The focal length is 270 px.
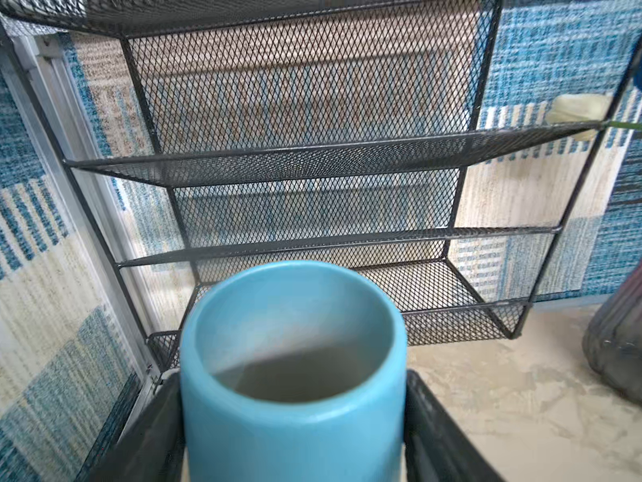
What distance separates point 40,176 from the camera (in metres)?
0.232

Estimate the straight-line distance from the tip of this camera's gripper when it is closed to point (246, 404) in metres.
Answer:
0.041

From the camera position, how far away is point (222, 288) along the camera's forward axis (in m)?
0.086

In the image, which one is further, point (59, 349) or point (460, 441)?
point (59, 349)

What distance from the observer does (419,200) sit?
1.153 ft

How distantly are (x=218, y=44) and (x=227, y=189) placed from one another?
0.135 m

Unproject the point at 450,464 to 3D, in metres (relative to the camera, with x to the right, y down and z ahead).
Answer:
(0.030, 0.050, 0.070)

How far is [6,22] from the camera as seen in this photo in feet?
0.405

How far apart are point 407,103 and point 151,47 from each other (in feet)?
0.874

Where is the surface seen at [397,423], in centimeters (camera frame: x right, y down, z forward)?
(1.9, 4.4, 7.4)

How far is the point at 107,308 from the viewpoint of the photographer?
309 mm

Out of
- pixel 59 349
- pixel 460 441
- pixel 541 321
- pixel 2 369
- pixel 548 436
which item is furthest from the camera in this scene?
pixel 541 321

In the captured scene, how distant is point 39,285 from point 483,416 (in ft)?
1.429

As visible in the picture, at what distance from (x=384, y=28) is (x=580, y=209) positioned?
13.81 inches

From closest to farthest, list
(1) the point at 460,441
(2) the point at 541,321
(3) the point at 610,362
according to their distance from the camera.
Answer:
(1) the point at 460,441 < (3) the point at 610,362 < (2) the point at 541,321

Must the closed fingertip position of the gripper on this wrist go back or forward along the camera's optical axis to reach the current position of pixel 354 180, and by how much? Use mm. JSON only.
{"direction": "forward", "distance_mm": 233}

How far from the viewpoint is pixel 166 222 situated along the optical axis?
307 millimetres

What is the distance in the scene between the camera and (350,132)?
1.005ft

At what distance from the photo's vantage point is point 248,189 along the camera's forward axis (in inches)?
12.15

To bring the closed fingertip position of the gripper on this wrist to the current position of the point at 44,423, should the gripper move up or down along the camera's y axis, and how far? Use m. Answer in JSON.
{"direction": "down", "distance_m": 0.104}

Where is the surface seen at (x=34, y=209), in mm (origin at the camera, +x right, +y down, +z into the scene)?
(-269, -27, 223)

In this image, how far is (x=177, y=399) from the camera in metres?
0.075

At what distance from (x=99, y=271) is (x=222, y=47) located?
270 mm

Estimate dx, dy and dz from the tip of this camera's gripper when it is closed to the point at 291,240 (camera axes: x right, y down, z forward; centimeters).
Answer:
(-2.6, -4.9, 23.1)

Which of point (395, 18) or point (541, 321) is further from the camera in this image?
point (541, 321)

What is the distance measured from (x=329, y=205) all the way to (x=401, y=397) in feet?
0.897
